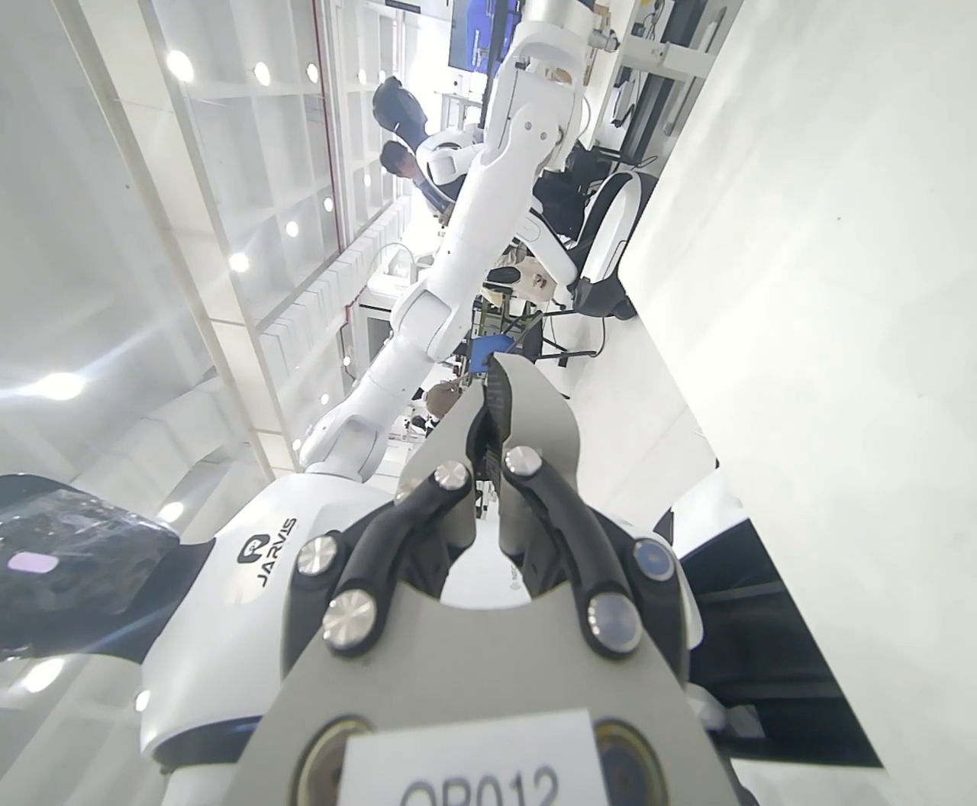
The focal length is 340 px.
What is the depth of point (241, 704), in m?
0.316
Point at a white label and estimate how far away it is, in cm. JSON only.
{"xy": [540, 759], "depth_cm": 4.3}
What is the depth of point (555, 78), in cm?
36.6
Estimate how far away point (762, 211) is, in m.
0.314
